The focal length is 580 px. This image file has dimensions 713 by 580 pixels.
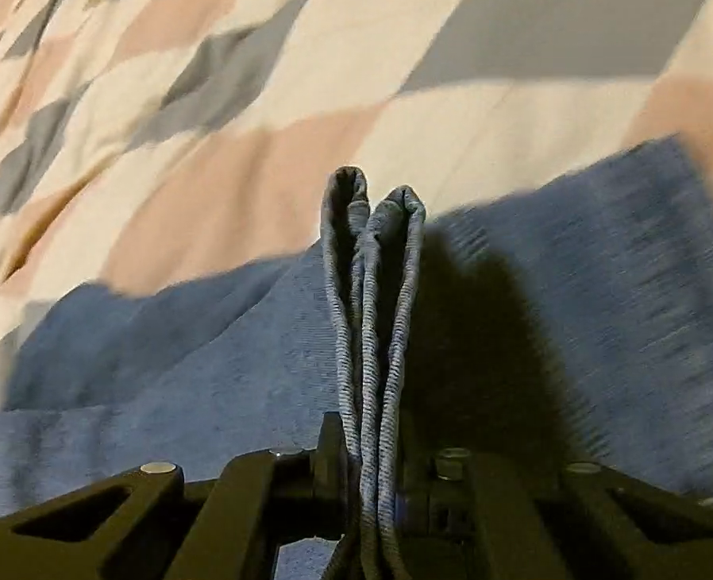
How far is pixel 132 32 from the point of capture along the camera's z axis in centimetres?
48.7

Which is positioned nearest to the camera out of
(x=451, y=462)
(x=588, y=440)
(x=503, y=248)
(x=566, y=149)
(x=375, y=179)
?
(x=451, y=462)

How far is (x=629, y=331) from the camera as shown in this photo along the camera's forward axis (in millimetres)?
174

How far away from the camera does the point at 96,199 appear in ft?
1.373

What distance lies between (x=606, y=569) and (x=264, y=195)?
11.46 inches

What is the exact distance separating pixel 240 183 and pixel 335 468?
0.874ft

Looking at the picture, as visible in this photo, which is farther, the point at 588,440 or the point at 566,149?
the point at 566,149

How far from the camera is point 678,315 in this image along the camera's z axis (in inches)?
6.58

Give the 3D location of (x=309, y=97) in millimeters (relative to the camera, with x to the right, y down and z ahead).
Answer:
(-28, -113, 339)

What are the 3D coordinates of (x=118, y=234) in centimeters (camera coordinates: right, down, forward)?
(-15.8, -3.7, 37.5)

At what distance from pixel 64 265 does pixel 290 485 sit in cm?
38.5

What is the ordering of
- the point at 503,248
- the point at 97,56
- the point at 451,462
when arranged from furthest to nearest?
1. the point at 97,56
2. the point at 503,248
3. the point at 451,462

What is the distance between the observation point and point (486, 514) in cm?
7.6

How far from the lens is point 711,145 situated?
0.715 feet

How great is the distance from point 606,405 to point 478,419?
0.042 m

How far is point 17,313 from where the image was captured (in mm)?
454

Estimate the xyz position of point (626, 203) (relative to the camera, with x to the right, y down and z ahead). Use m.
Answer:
(0.088, -0.029, 0.181)

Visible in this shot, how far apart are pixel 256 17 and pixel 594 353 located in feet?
1.166

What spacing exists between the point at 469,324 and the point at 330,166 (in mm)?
144

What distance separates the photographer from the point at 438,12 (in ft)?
0.989

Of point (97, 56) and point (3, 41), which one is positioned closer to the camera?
point (97, 56)

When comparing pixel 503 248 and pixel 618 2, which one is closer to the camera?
pixel 503 248

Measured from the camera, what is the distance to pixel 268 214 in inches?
12.69
